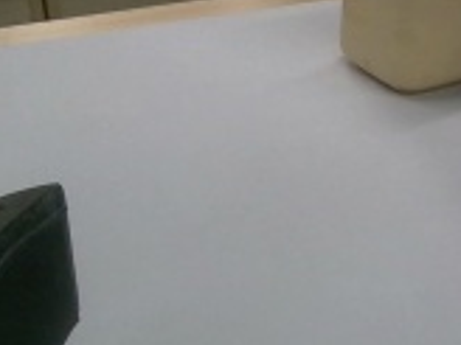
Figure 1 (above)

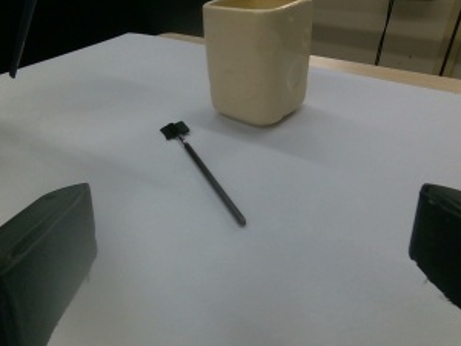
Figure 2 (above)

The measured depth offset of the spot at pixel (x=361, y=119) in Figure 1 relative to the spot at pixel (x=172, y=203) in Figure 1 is 6.9 cm.
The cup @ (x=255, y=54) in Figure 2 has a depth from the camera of 28.6 cm.
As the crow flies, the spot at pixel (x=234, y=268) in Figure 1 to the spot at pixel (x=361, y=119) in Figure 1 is 14.9 cm.
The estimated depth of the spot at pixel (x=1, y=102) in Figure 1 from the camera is 37.2 cm.
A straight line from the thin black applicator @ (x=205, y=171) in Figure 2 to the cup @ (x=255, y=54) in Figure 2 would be 10.9 cm long.
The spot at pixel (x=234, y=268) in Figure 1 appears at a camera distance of 25.3 cm.
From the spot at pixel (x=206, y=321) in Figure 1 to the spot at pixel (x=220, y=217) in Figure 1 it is 6.3 cm.
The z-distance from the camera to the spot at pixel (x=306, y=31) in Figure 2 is 30.8 cm.
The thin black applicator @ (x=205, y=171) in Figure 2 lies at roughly 27.7 cm from the camera.
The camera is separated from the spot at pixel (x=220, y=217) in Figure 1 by 28.1 cm.
